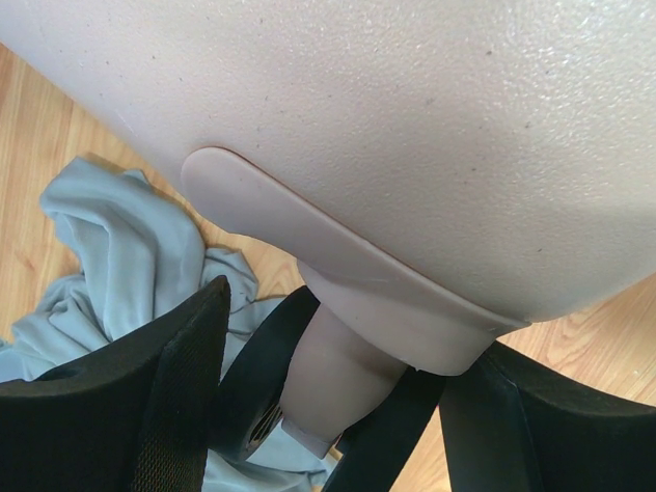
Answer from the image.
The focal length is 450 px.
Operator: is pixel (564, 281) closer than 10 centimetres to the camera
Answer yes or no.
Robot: yes
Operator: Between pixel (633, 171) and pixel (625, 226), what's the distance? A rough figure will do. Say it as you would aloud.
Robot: one centimetre
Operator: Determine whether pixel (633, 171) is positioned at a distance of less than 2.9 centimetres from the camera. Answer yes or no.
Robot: no
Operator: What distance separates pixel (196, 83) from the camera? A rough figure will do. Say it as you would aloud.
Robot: eight centimetres
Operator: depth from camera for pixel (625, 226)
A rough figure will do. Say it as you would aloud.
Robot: seven centimetres
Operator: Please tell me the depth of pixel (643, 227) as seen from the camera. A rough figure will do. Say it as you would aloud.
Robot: seven centimetres
